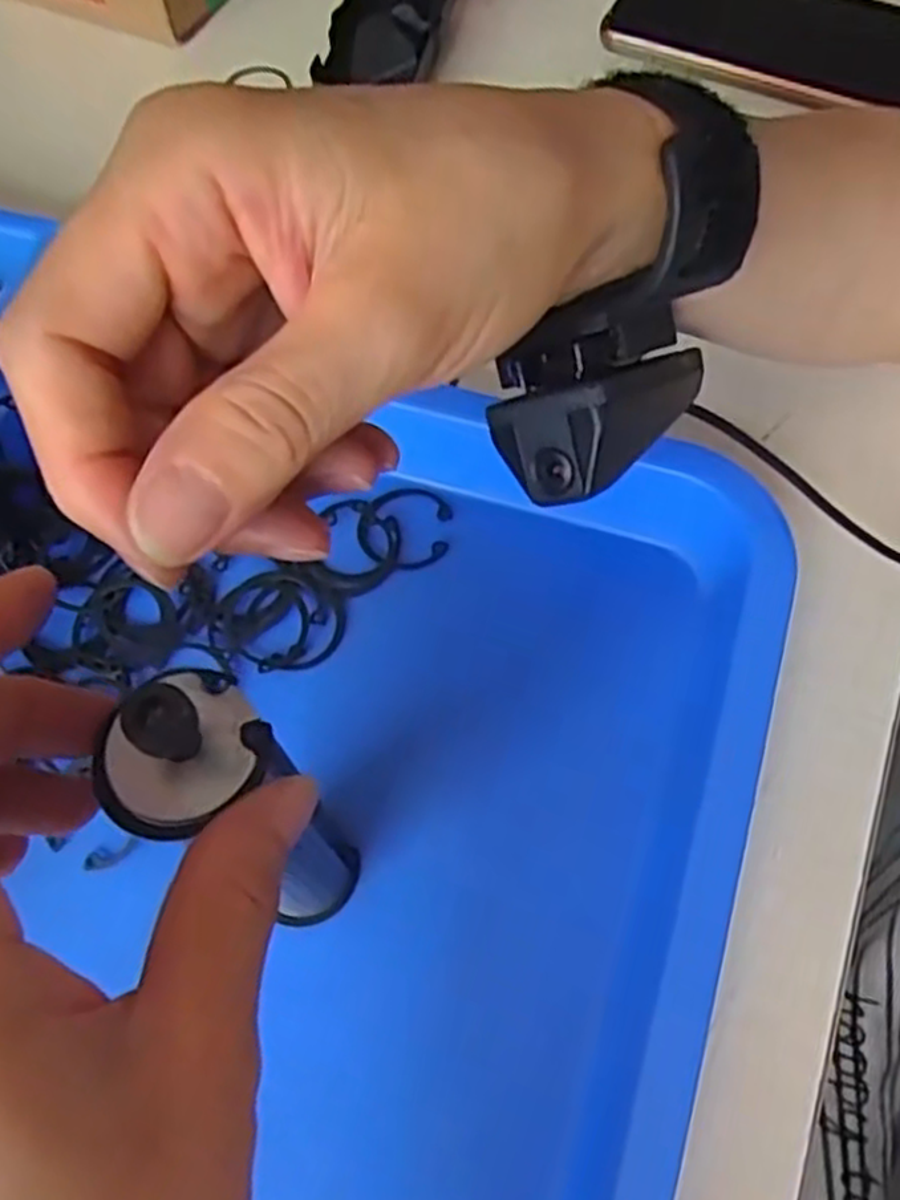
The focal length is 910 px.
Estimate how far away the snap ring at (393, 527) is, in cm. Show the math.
Endpoints: (358, 520), (452, 519)
Physical size ≈ 3.5 cm
Size in pixels = √((452 − 358)² + (520 − 519)²) = 94 px
Depth = focal length × physical size ÷ size in pixels = 910 × 3.5 ÷ 94 = 33.9 cm
